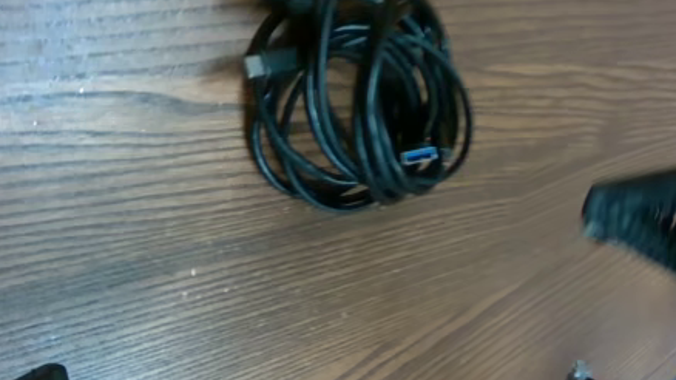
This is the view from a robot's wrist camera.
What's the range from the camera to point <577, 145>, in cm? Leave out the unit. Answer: 40.8
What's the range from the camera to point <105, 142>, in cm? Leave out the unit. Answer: 18.9
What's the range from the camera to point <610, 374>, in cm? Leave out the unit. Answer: 55.2
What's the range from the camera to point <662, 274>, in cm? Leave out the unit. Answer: 58.6
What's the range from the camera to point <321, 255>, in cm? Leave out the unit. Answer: 26.4
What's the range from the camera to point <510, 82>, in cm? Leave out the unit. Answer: 33.8
